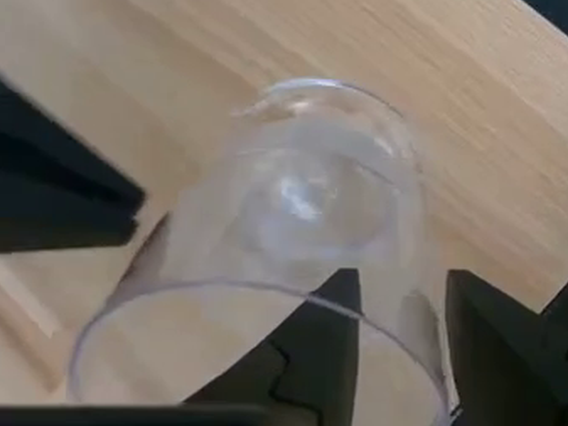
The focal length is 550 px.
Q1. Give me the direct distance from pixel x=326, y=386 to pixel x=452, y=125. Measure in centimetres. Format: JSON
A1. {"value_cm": 14.0}

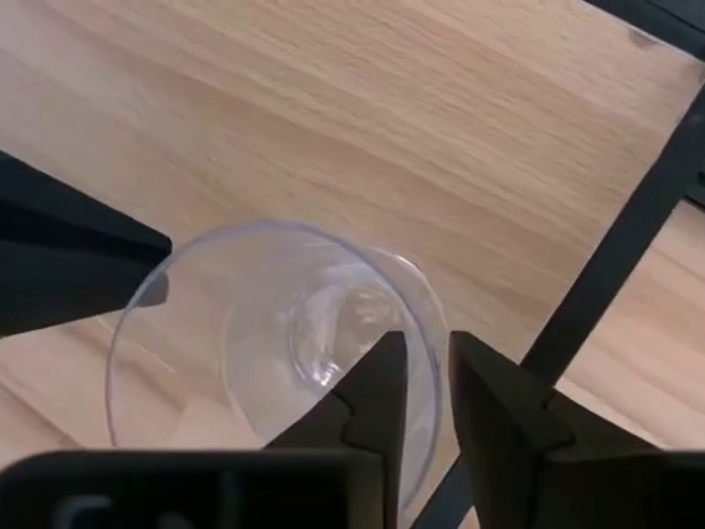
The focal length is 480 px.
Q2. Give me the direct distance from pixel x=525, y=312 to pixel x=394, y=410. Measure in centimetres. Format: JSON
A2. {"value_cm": 10.7}

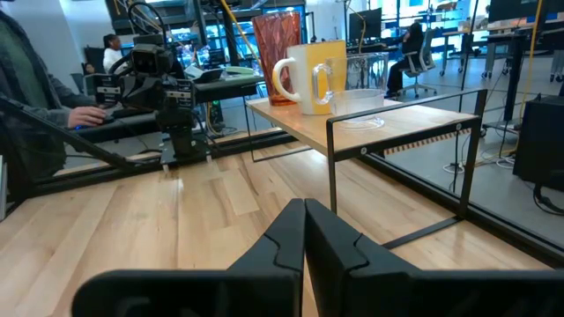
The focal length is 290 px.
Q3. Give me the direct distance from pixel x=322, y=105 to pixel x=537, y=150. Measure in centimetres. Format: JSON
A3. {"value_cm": 176.4}

